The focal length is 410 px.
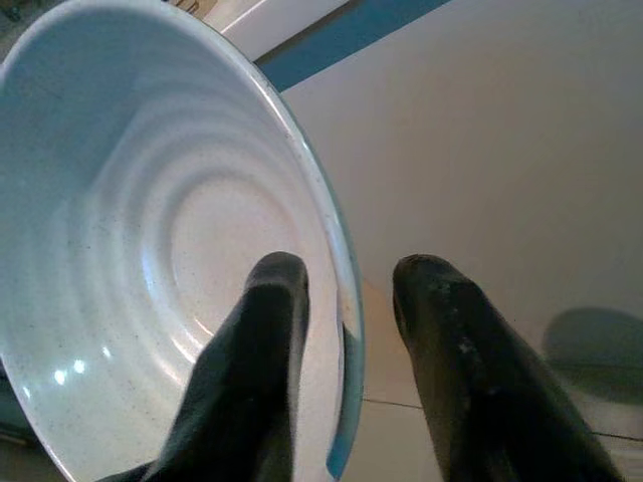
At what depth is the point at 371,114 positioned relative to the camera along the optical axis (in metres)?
0.41

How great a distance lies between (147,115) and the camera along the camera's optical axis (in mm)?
145

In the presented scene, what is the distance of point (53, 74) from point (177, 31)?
6.0 cm

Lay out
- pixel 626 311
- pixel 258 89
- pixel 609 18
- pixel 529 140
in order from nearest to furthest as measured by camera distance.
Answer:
1. pixel 258 89
2. pixel 609 18
3. pixel 529 140
4. pixel 626 311

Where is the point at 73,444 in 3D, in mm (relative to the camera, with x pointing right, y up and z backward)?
(-100, -84, -163)

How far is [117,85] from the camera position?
0.14 meters

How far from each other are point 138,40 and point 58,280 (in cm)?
11.7

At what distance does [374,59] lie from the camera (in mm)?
355

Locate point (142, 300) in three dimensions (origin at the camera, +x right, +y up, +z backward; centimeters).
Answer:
(-8.0, -2.9, -18.1)

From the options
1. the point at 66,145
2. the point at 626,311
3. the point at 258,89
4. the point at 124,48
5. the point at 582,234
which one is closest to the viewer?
the point at 258,89

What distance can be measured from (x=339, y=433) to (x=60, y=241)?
0.495ft

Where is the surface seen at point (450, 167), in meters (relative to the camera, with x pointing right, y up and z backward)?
(0.139, 0.074, -0.435)

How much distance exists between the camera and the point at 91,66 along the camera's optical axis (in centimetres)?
12.9

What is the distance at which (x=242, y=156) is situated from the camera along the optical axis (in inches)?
5.41

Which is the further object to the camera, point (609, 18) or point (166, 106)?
point (609, 18)

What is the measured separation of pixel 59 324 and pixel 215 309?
0.239ft

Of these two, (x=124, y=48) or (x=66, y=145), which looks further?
(x=66, y=145)

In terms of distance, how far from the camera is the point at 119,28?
0.11 meters

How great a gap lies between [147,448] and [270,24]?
32.4 cm

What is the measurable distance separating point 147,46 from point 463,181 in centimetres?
39.2

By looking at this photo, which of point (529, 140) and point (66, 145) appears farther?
point (529, 140)

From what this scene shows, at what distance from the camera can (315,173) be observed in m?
0.08

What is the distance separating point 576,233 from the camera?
46.9 centimetres
